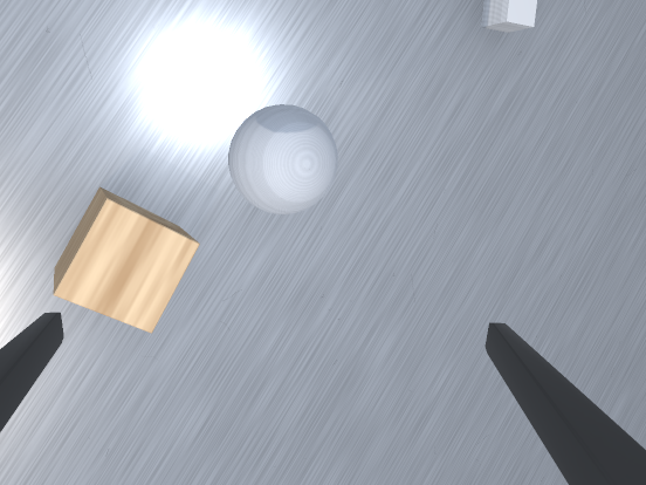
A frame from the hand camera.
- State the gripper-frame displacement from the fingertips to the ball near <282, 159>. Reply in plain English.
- Head 0.2 cm to the right, 1.2 cm up and 12.3 cm forward.
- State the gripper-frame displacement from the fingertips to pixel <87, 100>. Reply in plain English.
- Head 9.4 cm to the left, 3.6 cm up and 14.6 cm forward.
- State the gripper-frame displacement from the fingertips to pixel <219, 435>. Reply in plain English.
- Head 3.5 cm to the left, 16.0 cm down and 13.6 cm forward.
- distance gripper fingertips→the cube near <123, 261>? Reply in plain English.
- The fingertips are 11.9 cm from the cube near <123, 261>.
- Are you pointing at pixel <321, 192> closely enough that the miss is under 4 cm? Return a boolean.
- true
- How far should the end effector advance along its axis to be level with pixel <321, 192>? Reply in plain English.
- About 13.4 cm.
